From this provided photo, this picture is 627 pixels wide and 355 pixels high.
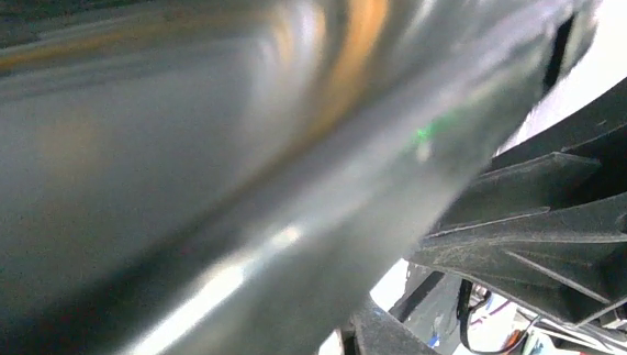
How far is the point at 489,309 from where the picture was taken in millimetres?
494

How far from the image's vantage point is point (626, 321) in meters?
0.185

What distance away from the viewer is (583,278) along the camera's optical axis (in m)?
0.175

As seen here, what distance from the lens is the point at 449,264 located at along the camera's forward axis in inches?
7.53

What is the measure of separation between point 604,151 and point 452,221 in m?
0.063

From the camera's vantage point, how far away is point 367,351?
0.252 ft

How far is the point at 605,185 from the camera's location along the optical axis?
0.611 ft

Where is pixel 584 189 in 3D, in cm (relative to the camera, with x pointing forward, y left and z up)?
(18.8, -11.1, -0.5)

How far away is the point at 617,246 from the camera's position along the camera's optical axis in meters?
0.170

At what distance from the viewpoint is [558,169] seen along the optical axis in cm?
18.3

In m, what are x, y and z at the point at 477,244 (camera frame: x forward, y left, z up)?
(0.182, -0.064, -0.026)

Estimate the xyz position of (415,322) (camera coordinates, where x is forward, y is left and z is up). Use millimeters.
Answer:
(321, -71, -101)

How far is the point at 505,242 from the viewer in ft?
0.588
